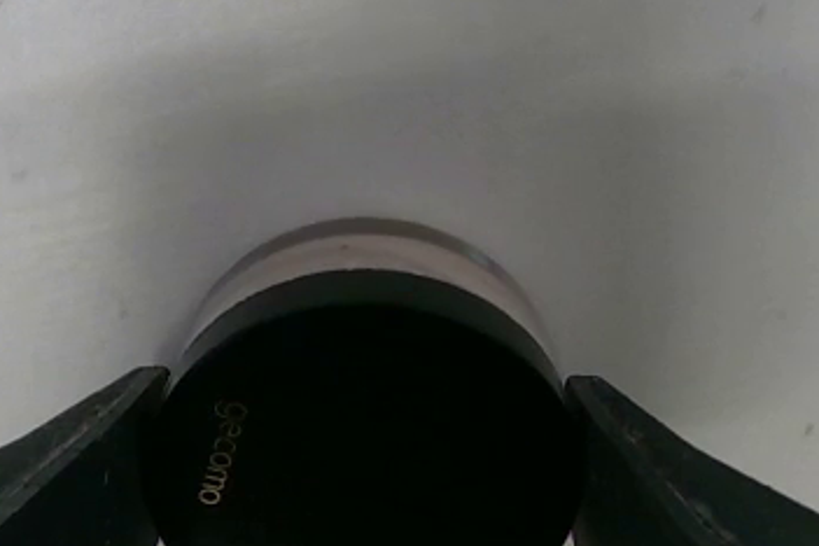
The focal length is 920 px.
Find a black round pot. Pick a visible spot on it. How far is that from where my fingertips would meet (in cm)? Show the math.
Where the fingertips would meet: pixel (369, 391), depth ≈ 14.9 cm
Black round pot: pixel (367, 472), depth ≈ 12.5 cm
Forward = object depth − fingertip depth = 12.5 − 14.9 = -2.4 cm
Right of the fingertips ≈ 0.1 cm
Down from the fingertips ≈ 0.8 cm
Distance = √(forward² + right² + down²) = √((-2.4)² + 0.1² + 0.8²) = 2.5 cm
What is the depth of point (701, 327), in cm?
15.0
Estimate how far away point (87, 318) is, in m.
0.145
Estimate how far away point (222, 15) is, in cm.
12.5
